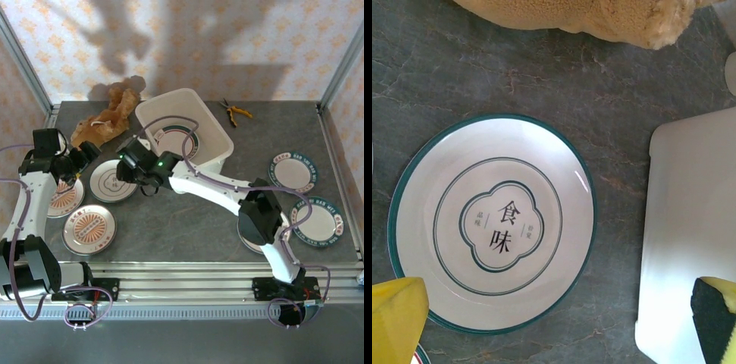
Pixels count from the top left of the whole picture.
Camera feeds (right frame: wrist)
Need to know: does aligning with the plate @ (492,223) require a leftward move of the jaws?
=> yep
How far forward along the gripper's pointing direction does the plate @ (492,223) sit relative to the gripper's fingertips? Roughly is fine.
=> 0.14 meters
